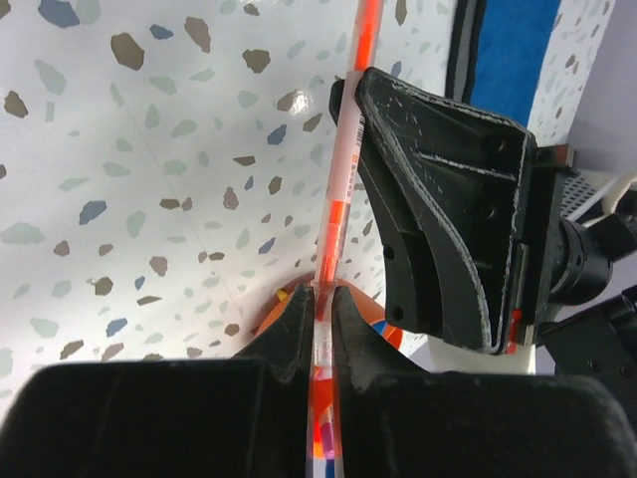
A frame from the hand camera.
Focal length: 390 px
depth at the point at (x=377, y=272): 19.7 inches
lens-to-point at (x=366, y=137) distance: 6.1 inches
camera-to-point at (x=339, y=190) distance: 5.6 inches
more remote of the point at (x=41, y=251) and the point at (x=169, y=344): The point at (x=169, y=344)
